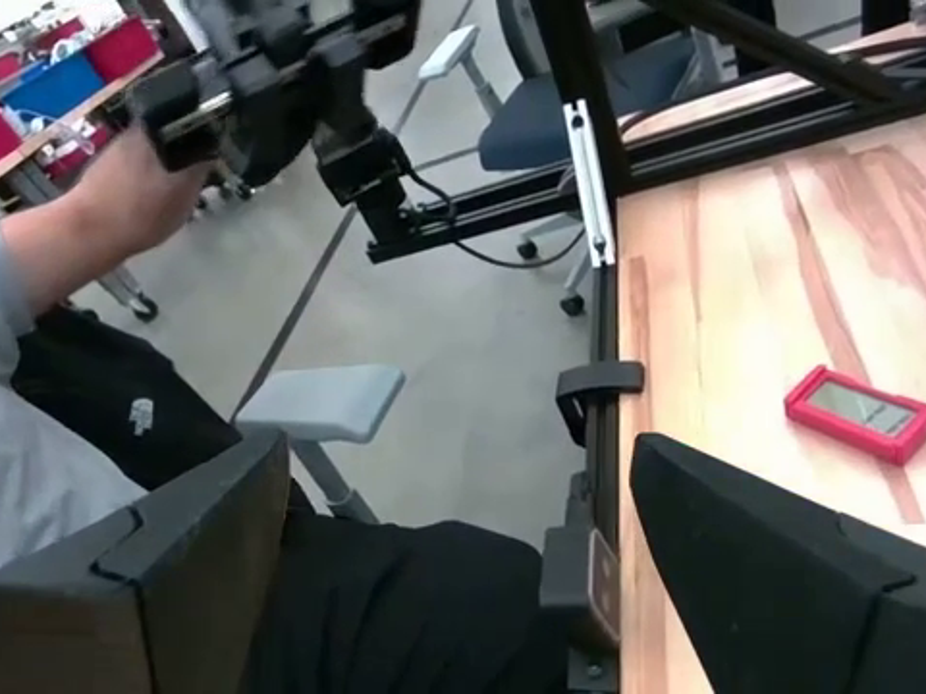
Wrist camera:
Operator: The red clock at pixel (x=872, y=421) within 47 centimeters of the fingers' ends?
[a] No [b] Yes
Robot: b
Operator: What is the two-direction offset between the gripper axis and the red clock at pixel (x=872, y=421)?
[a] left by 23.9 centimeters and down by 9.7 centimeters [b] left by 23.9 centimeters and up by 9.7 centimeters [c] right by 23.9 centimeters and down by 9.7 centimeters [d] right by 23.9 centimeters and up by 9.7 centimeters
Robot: c
